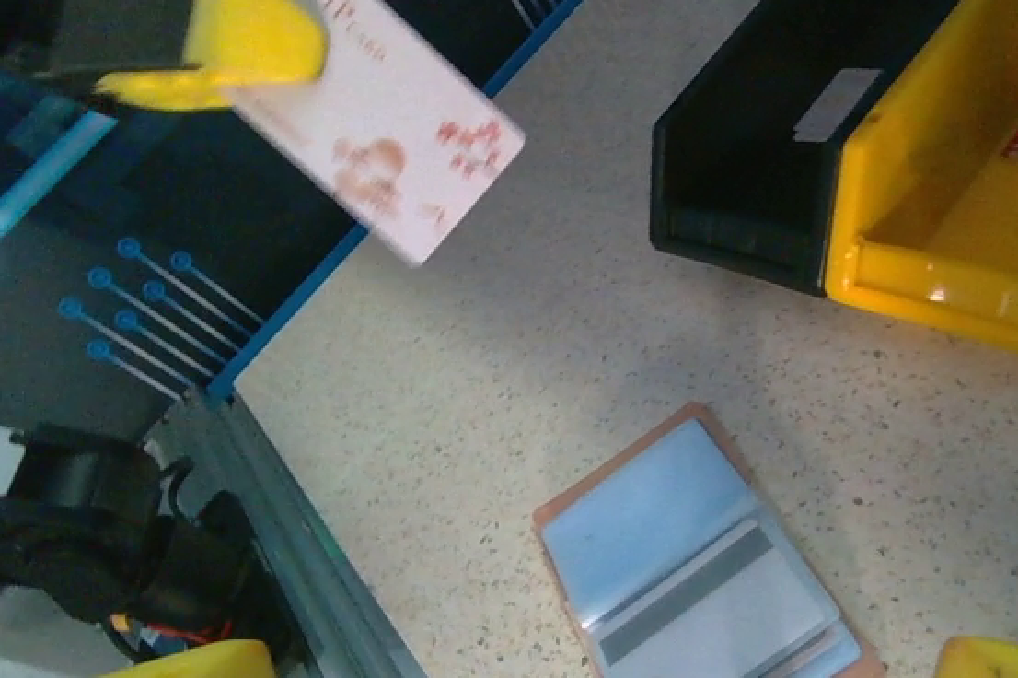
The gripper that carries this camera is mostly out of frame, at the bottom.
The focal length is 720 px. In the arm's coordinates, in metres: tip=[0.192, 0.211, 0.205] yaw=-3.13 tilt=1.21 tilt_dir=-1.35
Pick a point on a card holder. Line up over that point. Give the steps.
Card holder: pixel (693, 599)
Going straight down, the gripper lands: below the image
Offset right in the image ~ -0.058 m
Offset up in the image ~ 0.098 m
Image right, in the arm's axes = (cos(yaw), sin(yaw)) = (cos(-3.13), sin(-3.13)) = (-1.000, -0.012)
Image up, in the arm's axes = (-sin(yaw), cos(yaw)) = (0.012, -1.000)
Move = offset right * image right + offset up * image up = -0.058 * (-1.000, -0.012) + 0.098 * (0.012, -1.000) = (0.059, -0.097) m
Target = tip + move = (0.192, 0.211) + (0.059, -0.097) = (0.251, 0.114) m
Length of the move = sqrt(0.059**2 + (-0.097)**2) = 0.114 m
Lined up before moving (within 0.02 m)? 0.114 >= 0.02, so no
